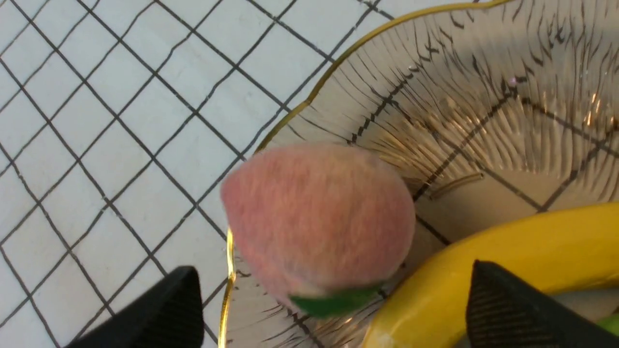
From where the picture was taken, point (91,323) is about 27.9cm away.
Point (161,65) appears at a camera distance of 32.6cm.
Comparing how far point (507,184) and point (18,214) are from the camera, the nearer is point (507,184).
